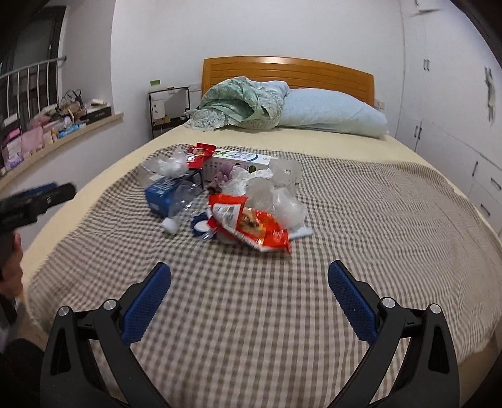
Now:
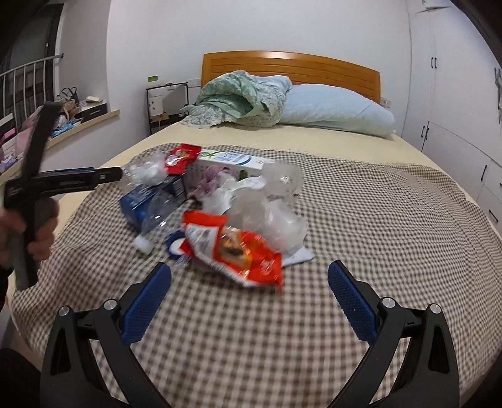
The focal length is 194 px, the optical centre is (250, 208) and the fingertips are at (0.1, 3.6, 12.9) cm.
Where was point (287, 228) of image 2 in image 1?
[291, 209]
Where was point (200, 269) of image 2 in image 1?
[223, 241]
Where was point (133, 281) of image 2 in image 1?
[163, 255]
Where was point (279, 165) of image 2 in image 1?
[282, 161]
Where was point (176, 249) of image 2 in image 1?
[201, 227]
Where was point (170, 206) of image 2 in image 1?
[190, 196]
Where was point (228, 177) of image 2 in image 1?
[242, 170]
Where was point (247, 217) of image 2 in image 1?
[258, 201]
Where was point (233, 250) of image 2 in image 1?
[251, 223]
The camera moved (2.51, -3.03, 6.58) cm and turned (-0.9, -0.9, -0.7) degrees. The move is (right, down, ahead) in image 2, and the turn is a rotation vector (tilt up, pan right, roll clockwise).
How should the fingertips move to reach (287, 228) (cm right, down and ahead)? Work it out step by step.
Same point in image 1: (291, 209)
Lens distortion: small
With the camera's turn undone = (291, 209) rotated by (0.9, 0.9, 0.7) degrees = (294, 206)
Parallax in y = 206 - 228 = -22 px
Pixels from centre = 206 - 208 = -2 px
Depth = (focal length · move down - pixels from centre · move ahead) / parallax = (194 · (-3.03) - (-2) · 6.58) / (-22) = (-587.82 - (-13.16)) / (-22) = -574.66 / (-22) = 26.1 cm
Right of the camera ≈ 5.1 cm
Down from the camera ≈ 2.8 cm
From the fingertips = (right, down, depth) - fingertips = (5.1, 2.8, 26.1) - (0.1, 3.6, 12.9) = (5.0, -0.8, 13.2) cm
Between the fingers? no
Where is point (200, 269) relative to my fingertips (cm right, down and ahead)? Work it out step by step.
Same point in image 1: (223, 241)
Lens distortion: small
With the camera's turn undone = (223, 241) rotated by (0.9, 0.9, 0.7) degrees = (226, 237)
Parallax in y = 237 - 269 = -32 px
Pixels from centre = 237 - 208 = 29 px
Depth = (focal length · move down - pixels from centre · move ahead) / parallax = (194 · (-3.03) - 29 · 6.58) / (-32) = (-587.82 - 190.82) / (-32) = -778.64 / (-32) = 24.3 cm
Right of the camera ≈ -6.7 cm
Down from the camera ≈ 8.1 cm
From the fingertips = (right, down, depth) - fingertips = (-6.7, 8.1, 24.3) - (0.1, 3.6, 12.9) = (-6.8, 4.5, 11.4) cm
Between the fingers? no
